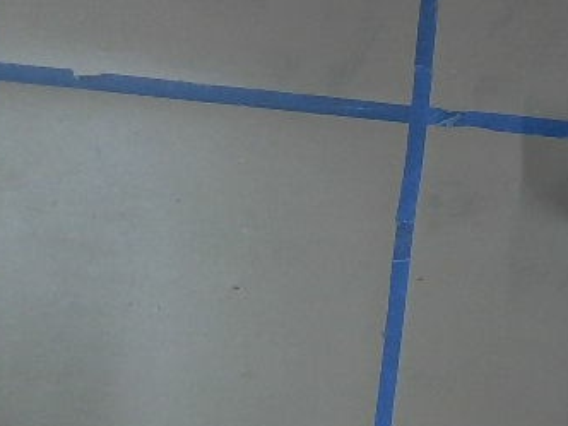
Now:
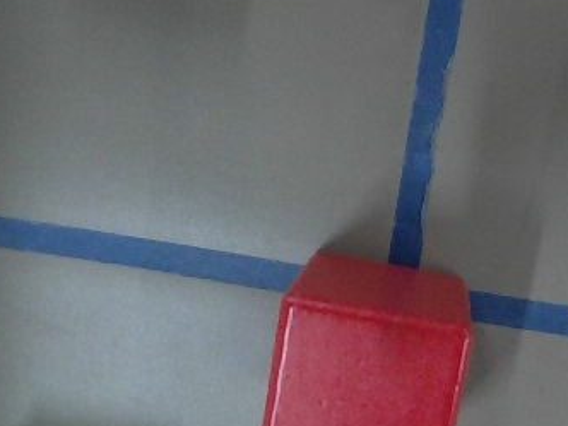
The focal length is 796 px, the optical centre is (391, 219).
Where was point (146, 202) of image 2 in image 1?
out of view
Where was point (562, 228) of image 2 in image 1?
[58, 23]
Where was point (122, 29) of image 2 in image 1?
out of view
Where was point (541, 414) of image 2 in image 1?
[64, 136]
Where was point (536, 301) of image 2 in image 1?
[50, 68]
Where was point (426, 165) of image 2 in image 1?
out of view
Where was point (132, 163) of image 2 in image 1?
out of view
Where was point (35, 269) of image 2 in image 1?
out of view
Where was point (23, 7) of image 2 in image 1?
out of view
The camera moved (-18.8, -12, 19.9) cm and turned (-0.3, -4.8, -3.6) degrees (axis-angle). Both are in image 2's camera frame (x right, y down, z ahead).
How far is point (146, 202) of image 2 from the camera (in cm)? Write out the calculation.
In image 1: out of view, so can't triangulate
Depth by eye ≈ 24.7 cm
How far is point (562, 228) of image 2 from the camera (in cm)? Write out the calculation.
In image 1: (58, 23)
Lens distortion: small
Without the rotation = (58, 23) rotated by (0.3, 4.8, 3.6) degrees = (146, 7)
Parallax in x = 146 − 562 = -416 px
Pixels from centre = 146 − 391 = -245 px
Depth = (focal length × move right − pixels from centre × move ahead) ÷ parallax = (796 × (-18.8) − (-245) × 19.9) ÷ (-416) = (-14964.8 − (-4875.5)) ÷ (-416) = -10089.3 ÷ (-416) = 24.3 cm
